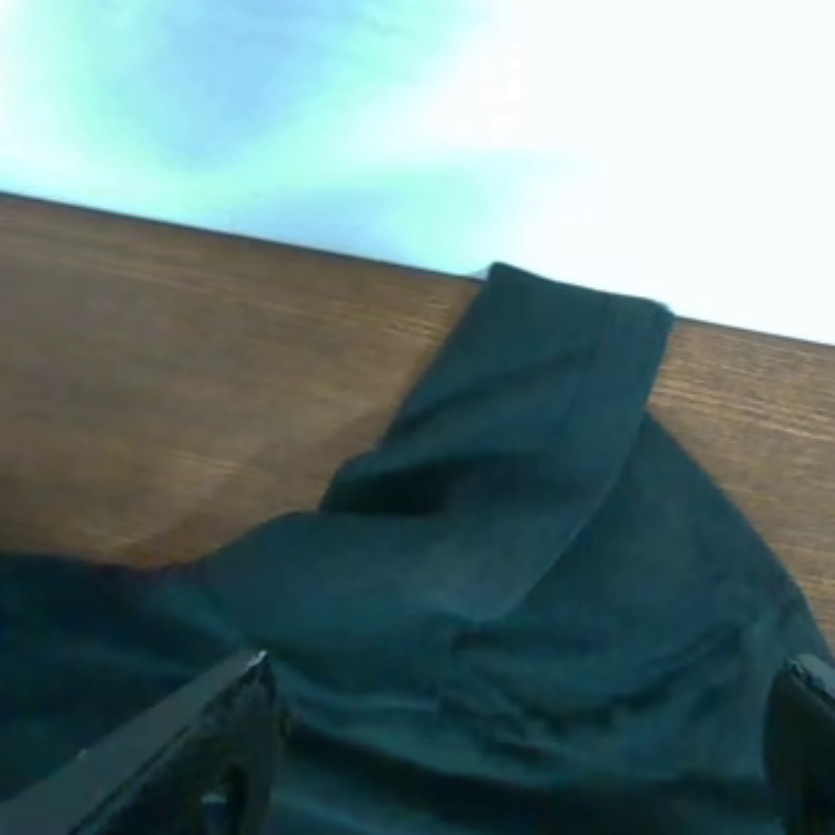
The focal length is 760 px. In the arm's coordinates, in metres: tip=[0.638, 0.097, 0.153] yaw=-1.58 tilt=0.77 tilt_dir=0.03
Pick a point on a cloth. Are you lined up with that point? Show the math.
Cloth: at (525, 613)
Going straight down, the gripper lands at: (544, 684)
Gap right in the image ≈ -0.006 m
Gap up in the image ≈ 0.022 m
Image right, in the arm's axes = (cos(yaw), sin(yaw)) = (cos(-1.58), sin(-1.58)) = (-0.009, -1.000)
Image up, in the arm's axes = (-sin(yaw), cos(yaw)) = (1.000, -0.009)
Move = gap right × image right + gap up × image up = -0.006 × (-0.009, -1.000) + 0.022 × (1.000, -0.009) = (0.022, 0.006) m
New position = tip + move = (0.638, 0.097) + (0.022, 0.006) = (0.660, 0.103) m
Length of the move = √(0.022² + 0.006²) = 0.023 m
Lined up (within 0.02 m)? 0.023 ≥ 0.02, so no
